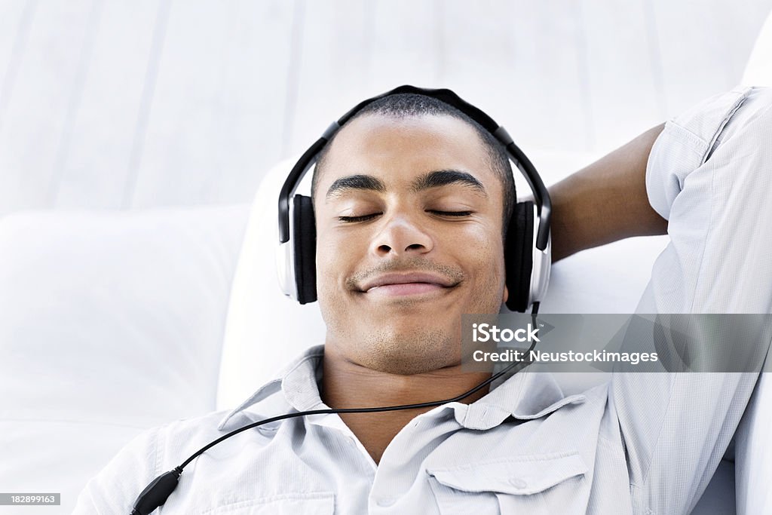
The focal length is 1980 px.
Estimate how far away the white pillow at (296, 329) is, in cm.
148.1
